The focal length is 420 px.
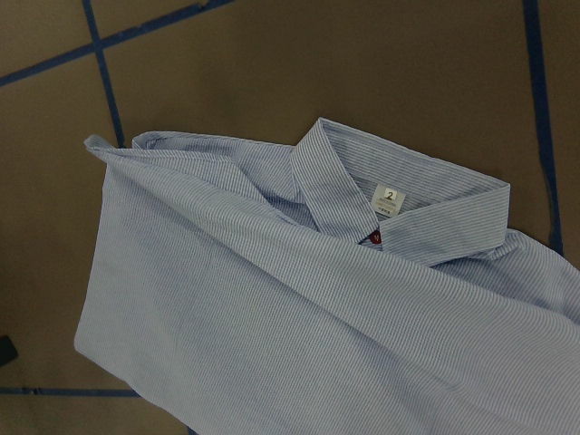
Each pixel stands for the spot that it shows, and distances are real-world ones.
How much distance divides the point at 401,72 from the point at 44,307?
498mm

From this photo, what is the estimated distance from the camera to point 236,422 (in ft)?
1.428

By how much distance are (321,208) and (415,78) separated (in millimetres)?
135

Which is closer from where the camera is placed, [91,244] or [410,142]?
[410,142]

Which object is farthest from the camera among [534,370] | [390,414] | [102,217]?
[102,217]

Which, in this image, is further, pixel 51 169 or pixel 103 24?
pixel 51 169

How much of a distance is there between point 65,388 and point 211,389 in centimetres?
23.6

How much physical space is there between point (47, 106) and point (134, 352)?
0.291 meters

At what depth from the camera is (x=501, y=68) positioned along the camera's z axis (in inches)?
12.71

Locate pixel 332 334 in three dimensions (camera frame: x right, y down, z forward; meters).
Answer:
(0.038, 0.109, 0.386)

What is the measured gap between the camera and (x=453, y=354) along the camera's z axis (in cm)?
34.3

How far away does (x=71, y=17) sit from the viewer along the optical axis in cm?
43.1

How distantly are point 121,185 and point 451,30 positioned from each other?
344 mm

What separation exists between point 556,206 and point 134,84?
1.311 feet

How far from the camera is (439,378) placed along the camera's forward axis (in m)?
0.358

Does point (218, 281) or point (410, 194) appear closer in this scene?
point (410, 194)

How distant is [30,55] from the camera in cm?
45.8

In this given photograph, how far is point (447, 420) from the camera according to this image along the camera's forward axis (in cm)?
37.3

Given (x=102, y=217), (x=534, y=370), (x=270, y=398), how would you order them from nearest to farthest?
(x=534, y=370)
(x=270, y=398)
(x=102, y=217)

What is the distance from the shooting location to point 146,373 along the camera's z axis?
0.471 m

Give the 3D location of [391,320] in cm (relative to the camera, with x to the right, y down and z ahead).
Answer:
(8.5, 8.9, 35.6)

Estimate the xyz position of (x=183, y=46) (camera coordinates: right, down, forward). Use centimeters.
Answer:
(-10.2, -16.2, 39.9)

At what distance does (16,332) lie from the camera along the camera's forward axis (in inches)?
21.77
